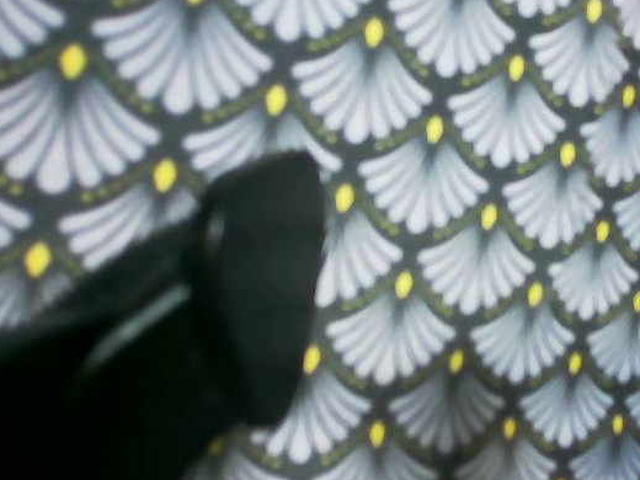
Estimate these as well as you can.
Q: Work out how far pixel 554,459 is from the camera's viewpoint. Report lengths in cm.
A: Roughly 18.5 cm.
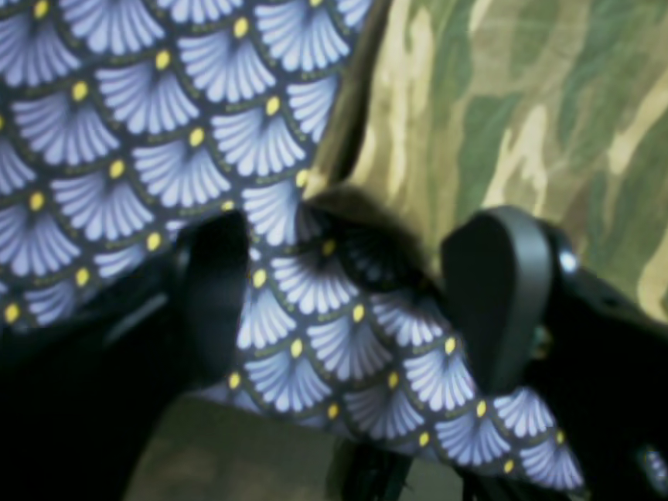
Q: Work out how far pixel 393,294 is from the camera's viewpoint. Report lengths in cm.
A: Roughly 15.8 cm.
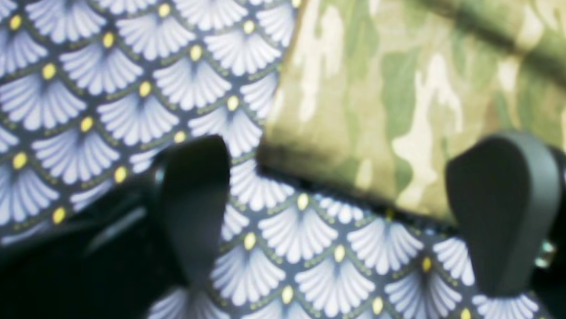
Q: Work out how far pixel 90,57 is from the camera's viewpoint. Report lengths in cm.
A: Roughly 19.1 cm.
